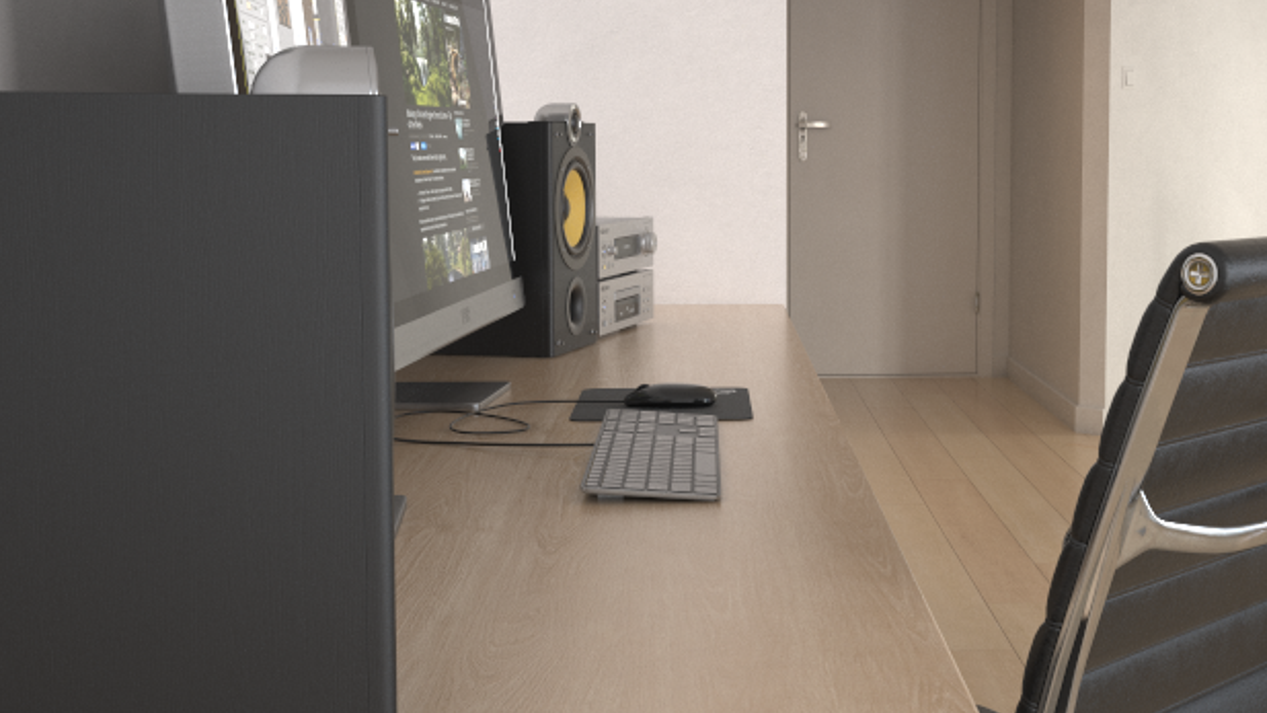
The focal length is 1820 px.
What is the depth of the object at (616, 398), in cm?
209.8
